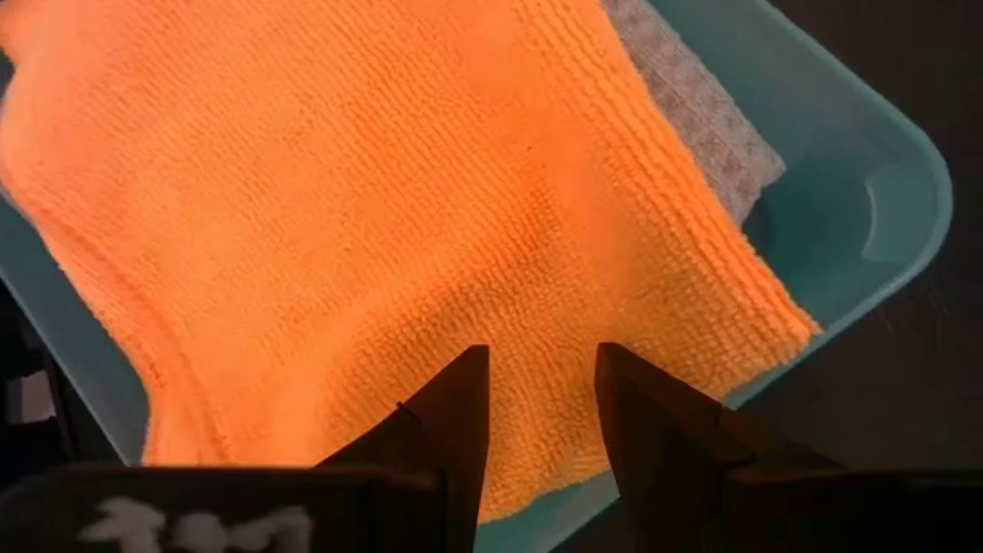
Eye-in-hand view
Wrist image vertical direction from the gripper axis for the pale grey-white towel seen at (695,126): Up
the yellow-orange towel seen at (386,201) along-axis offset from fingertips: 2.0 cm
required lateral move for the yellow-orange towel seen at (386,201): Left
the pale grey-white towel seen at (695,126) depth (from camera): 11.7 cm
